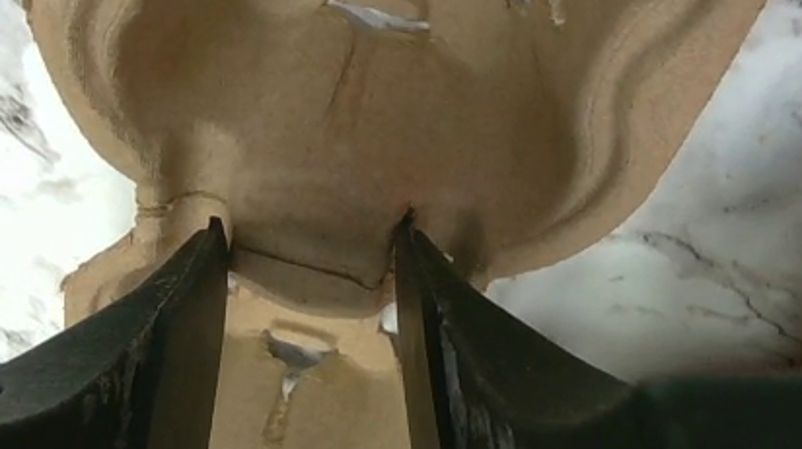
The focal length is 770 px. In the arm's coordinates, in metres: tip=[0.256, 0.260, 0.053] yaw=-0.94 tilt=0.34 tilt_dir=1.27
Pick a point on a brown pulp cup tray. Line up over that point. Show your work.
Brown pulp cup tray: at (283, 24)
Going straight down, the gripper lands at: (310, 244)
Error right in the picture ≈ -0.012 m
Error up in the picture ≈ 0.032 m
Picture right, in the arm's axes = (cos(yaw), sin(yaw)) = (cos(-0.94), sin(-0.94)) = (0.590, -0.808)
Picture up, in the arm's axes = (-sin(yaw), cos(yaw)) = (0.808, 0.590)
Move = error right × picture right + error up × picture up = -0.012 × (0.590, -0.808) + 0.032 × (0.808, 0.590) = (0.019, 0.029) m
Target = tip + move = (0.256, 0.260) + (0.019, 0.029) = (0.275, 0.289) m
Distance to move = √(0.019² + 0.029²) = 0.035 m
Lined up before moving (within 0.02 m)? 0.035 ≥ 0.02, so no
